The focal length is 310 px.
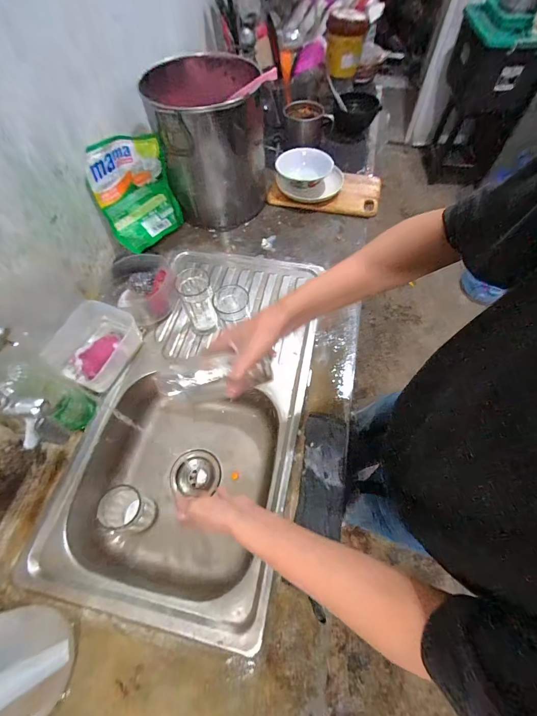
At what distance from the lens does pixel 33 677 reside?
0.298m

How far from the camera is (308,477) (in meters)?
0.534

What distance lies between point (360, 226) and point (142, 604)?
931 millimetres

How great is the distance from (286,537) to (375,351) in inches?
54.95

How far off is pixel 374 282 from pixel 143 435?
1.902 feet

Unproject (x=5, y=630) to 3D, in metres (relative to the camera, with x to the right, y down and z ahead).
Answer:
(-0.313, 0.325, 0.367)

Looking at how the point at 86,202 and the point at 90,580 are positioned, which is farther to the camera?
the point at 86,202

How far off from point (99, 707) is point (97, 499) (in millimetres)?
294

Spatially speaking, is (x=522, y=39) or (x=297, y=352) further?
(x=522, y=39)

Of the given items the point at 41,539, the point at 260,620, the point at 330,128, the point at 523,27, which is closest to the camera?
the point at 260,620

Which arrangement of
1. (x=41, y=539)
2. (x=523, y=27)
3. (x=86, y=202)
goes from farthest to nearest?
(x=523, y=27), (x=86, y=202), (x=41, y=539)

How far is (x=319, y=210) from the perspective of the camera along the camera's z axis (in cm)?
87.7

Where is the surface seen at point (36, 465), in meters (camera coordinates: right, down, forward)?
(-0.408, 0.189, 0.542)

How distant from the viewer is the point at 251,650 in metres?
0.428

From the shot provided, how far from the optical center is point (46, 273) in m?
0.585

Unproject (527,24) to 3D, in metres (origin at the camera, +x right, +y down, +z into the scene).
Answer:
(1.360, -1.753, 1.618)

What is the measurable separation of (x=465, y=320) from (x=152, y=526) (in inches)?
69.07

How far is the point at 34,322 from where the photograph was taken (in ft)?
1.911

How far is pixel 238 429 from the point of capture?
2.341 feet

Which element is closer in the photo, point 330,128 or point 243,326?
point 243,326

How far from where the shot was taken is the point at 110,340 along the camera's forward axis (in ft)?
2.136

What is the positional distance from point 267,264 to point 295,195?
0.248 metres

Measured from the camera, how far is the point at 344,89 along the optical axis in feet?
3.646
